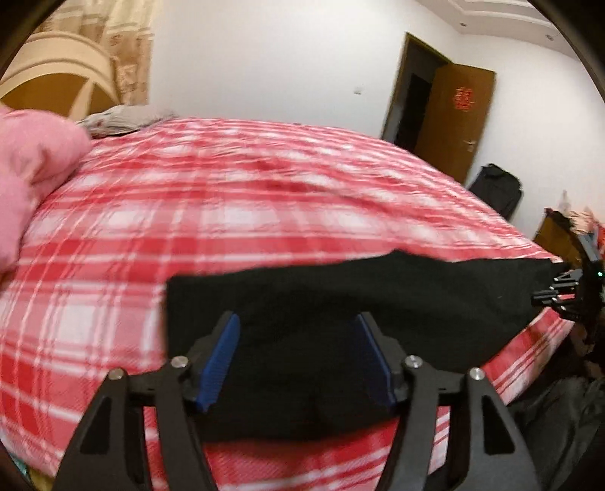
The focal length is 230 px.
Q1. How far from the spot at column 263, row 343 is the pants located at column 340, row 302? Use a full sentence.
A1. The real-world distance between the pants located at column 340, row 302 and the spot at column 263, row 343 is approximately 6.9 centimeters.

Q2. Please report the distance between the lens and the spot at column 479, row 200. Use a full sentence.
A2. In camera coordinates, the spot at column 479, row 200 has a depth of 79.7 centimeters.

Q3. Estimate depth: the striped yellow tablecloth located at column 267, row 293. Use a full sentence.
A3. This image doesn't seem to have a striped yellow tablecloth in it.

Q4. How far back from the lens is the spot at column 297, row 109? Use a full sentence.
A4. The spot at column 297, row 109 has a depth from the camera of 191.3 centimeters.

